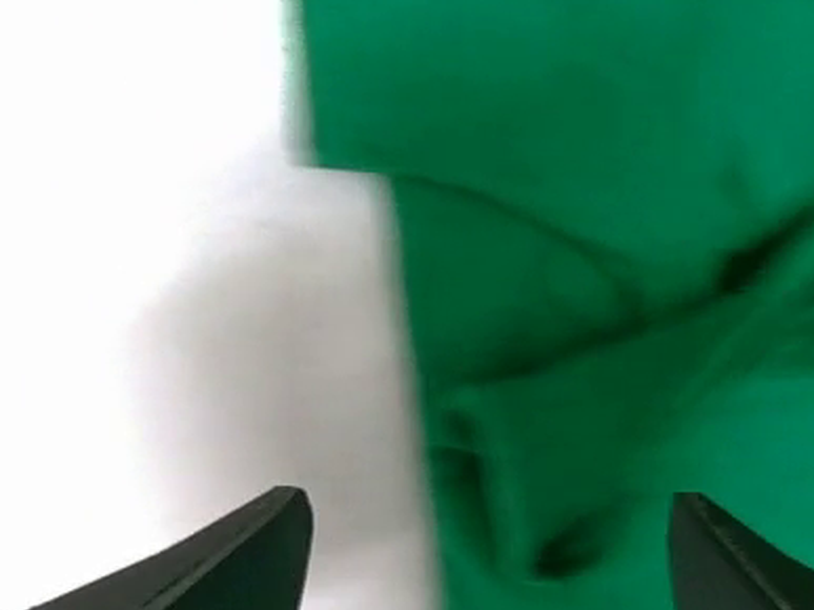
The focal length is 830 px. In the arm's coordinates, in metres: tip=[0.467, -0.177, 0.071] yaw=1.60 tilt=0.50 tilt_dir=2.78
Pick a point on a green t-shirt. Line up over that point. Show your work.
Green t-shirt: pixel (798, 207)
Spot straight below the gripper: (451, 403)
Error right in the picture ≈ 0.081 m
Error up in the picture ≈ 0.042 m
Picture right, in the arm's axes = (cos(yaw), sin(yaw)) = (cos(1.60), sin(1.60)) = (-0.029, 1.000)
Picture up, in the arm's axes = (-sin(yaw), cos(yaw)) = (-1.000, -0.029)
Move = error right × picture right + error up × picture up = 0.081 × (-0.029, 1.000) + 0.042 × (-1.000, -0.029) = (-0.044, 0.080) m
New position = tip + move = (0.467, -0.177) + (-0.044, 0.080) = (0.423, -0.097) m
Length of the move = √((-0.044)² + 0.080²) = 0.091 m
Lined up to begin with (within 0.02 m)? 0.091 ≥ 0.02, so no
